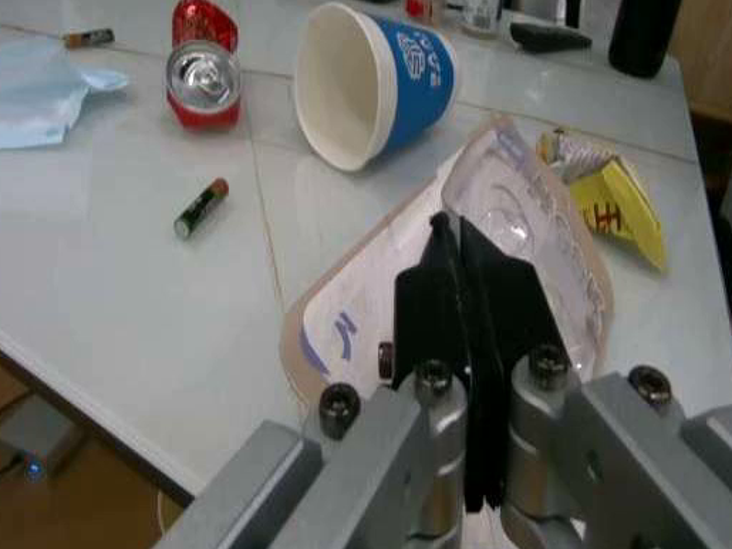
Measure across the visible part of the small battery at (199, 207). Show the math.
Actual span ≈ 4.1 cm
Opposite edges: (176, 234), (225, 179)
Span in pixels = √((225 − 176)² + (234 − 179)²) = 74 px
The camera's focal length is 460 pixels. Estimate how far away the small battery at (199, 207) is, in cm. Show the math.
Distance from the camera = focal length × actual span ÷ span in pixels = 460 × 4.1 ÷ 74 = 25.5 cm
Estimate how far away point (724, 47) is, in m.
1.758
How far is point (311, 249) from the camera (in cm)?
26.6
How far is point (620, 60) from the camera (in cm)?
61.3
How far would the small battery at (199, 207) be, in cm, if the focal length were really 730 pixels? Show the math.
Distance from the camera = focal length × actual span ÷ span in pixels = 730 × 4.1 ÷ 74 = 40.4 cm
